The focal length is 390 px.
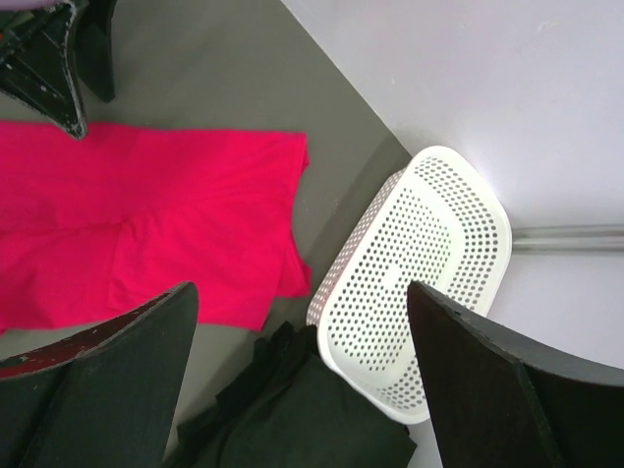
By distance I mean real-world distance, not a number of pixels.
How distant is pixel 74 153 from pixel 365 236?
331 mm

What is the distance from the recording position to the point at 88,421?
0.240 ft

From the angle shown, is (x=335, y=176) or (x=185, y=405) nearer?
(x=185, y=405)

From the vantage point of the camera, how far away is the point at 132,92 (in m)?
0.427

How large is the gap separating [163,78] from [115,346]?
17.07 inches

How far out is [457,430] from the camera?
99 millimetres

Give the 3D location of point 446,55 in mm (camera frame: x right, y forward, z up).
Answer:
(158, 451, 210)

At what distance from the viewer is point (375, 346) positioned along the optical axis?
1.887 ft

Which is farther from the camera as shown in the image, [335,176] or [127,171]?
[335,176]

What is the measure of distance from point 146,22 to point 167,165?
16.5 cm

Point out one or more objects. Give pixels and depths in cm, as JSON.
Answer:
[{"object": "white perforated basket", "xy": [429, 253], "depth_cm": 63.0}]

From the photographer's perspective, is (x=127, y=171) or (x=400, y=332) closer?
(x=127, y=171)

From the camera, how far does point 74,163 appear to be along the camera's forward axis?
393mm

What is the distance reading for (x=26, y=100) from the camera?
31.4cm

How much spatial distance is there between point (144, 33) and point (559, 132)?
492mm

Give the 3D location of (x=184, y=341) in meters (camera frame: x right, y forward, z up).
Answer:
(-0.043, 0.130, -0.036)

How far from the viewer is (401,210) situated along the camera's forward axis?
60.3 centimetres

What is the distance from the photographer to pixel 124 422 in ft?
0.287
